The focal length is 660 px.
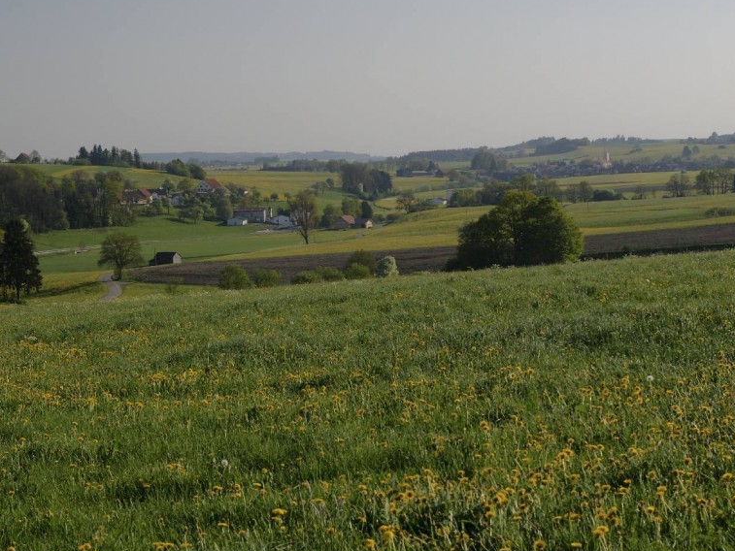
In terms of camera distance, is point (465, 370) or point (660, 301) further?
point (660, 301)

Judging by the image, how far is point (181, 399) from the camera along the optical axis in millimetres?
9660

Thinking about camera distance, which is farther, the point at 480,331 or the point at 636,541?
the point at 480,331

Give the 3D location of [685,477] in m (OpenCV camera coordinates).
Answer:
(2.35, 1.50, 4.97)

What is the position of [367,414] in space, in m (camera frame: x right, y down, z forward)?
(0.00, 1.66, 7.89)

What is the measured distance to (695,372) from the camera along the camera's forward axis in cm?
797

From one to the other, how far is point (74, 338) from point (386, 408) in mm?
11230

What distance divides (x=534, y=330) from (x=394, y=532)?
7.50m

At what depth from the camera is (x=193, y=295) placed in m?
27.2

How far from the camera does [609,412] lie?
6.76 metres

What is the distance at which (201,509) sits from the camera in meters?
5.48

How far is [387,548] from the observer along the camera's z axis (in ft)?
14.0

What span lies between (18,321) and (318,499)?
1863 centimetres

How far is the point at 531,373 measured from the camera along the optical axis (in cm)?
859

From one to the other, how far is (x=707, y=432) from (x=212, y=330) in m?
11.6

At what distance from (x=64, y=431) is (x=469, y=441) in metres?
5.12

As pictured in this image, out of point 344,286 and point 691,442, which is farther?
point 344,286

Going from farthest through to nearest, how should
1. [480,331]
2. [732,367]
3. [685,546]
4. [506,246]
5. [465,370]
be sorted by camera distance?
1. [506,246]
2. [480,331]
3. [465,370]
4. [732,367]
5. [685,546]

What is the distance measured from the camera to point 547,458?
5.76m

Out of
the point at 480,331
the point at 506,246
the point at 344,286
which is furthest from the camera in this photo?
the point at 506,246

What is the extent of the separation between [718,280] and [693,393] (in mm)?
8791

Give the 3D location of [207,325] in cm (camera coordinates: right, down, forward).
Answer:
(-394, 123, 1621)

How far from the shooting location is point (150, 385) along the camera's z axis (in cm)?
1058
